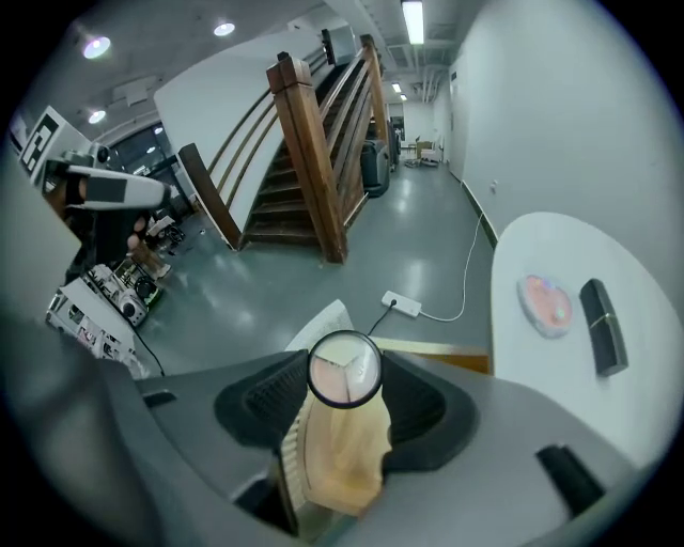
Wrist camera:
In this picture, how far from the camera is the surface at (299, 285)?
Approximately 1.2 metres
Depth estimate for the surface at (470, 334), please.
Approximately 0.7 metres
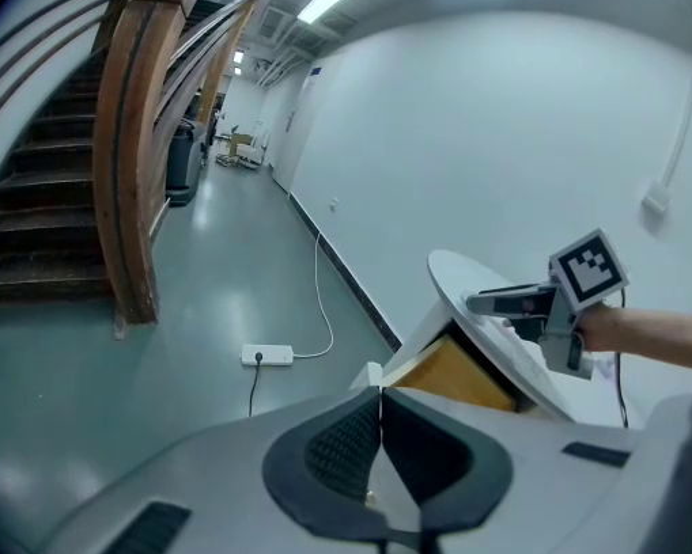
In this picture, how far from the camera is the surface at (229, 298)?
Approximately 1.1 metres
Depth estimate for the surface at (297, 148), please.
Approximately 2.6 metres
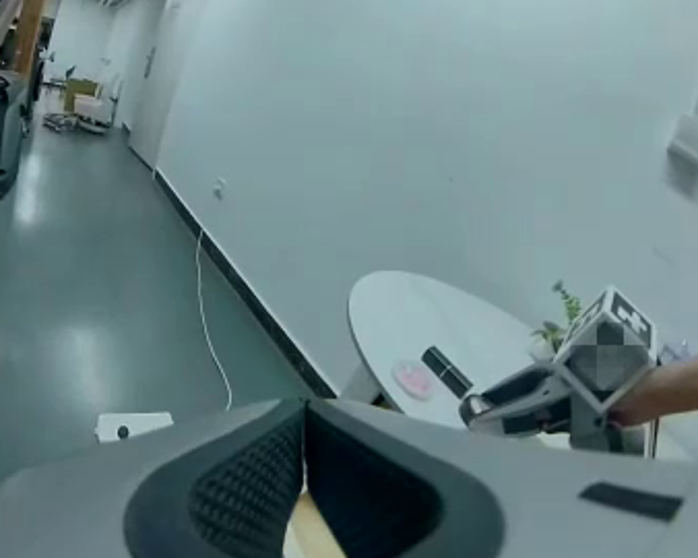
In this picture, how far from the camera is the surface at (453, 391)?
Approximately 0.4 metres
Depth estimate for the surface at (224, 153), please.
Approximately 1.6 metres
